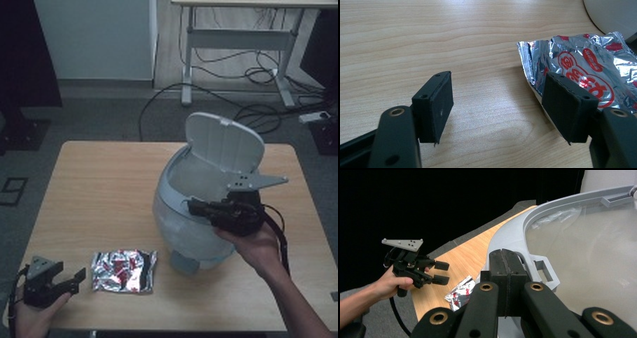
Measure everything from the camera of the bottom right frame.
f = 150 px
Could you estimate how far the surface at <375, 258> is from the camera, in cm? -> The depth is 118.1cm.
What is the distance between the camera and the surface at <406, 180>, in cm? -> The surface at <406, 180> sits about 100.5cm away.
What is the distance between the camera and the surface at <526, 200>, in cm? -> 170.9cm or so.
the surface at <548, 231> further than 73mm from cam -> yes
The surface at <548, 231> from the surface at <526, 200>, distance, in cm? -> ~167.0cm
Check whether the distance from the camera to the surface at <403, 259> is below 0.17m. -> no
